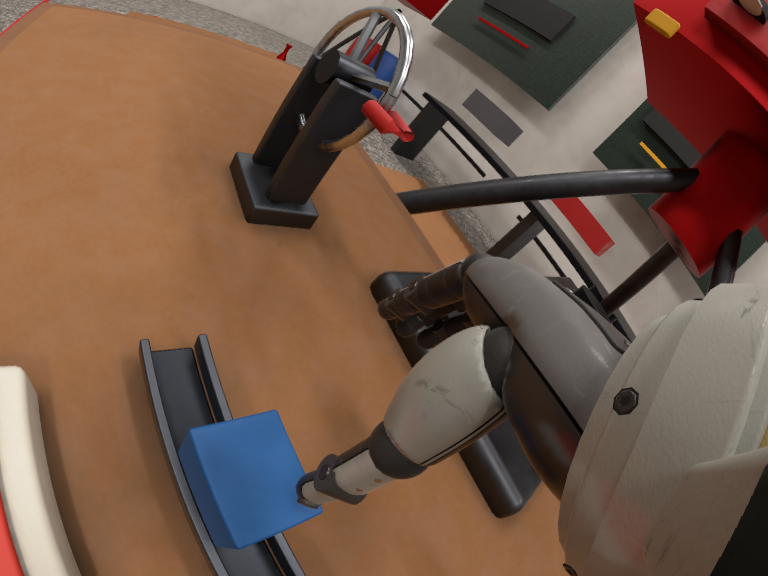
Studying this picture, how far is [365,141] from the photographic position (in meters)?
3.43

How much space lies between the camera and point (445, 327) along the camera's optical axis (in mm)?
175

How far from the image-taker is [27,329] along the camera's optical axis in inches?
6.46

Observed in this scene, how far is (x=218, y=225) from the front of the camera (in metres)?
0.36

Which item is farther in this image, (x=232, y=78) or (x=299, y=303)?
(x=232, y=78)

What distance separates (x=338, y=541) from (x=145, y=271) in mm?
289

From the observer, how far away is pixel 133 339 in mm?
228

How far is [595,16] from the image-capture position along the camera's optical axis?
100.71 inches

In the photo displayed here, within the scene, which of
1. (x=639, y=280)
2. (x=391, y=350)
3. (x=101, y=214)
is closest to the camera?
(x=101, y=214)

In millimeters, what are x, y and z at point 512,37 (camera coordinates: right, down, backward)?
(1542, -3007, -3235)

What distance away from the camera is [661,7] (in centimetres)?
46.4

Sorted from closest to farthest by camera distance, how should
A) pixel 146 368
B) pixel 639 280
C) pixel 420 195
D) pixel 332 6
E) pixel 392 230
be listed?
pixel 146 368
pixel 392 230
pixel 420 195
pixel 639 280
pixel 332 6

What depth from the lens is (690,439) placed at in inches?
0.95

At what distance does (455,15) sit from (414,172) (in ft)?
8.59

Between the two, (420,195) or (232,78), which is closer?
(232,78)

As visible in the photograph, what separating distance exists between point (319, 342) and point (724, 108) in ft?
3.65

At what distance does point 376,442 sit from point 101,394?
0.747ft

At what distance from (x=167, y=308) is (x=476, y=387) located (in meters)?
0.29

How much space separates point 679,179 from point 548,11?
12.767ft

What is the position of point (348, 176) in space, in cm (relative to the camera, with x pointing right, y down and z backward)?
(-6.8, -21.5, -64.7)

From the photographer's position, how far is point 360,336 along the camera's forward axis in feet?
1.31

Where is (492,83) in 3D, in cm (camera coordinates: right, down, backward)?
(142.2, -268.0, -387.8)

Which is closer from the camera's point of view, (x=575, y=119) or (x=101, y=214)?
(x=101, y=214)
